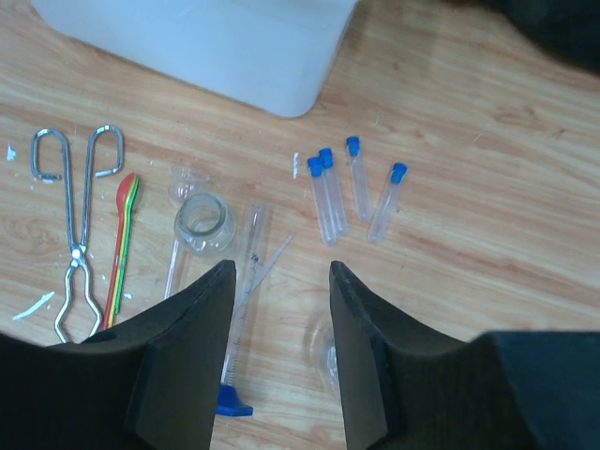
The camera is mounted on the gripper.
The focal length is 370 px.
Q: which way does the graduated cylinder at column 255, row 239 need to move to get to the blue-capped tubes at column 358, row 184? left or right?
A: Right.
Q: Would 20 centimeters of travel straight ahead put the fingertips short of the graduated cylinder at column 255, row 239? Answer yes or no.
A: No.
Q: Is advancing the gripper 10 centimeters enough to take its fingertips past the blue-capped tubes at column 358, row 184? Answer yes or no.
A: No.
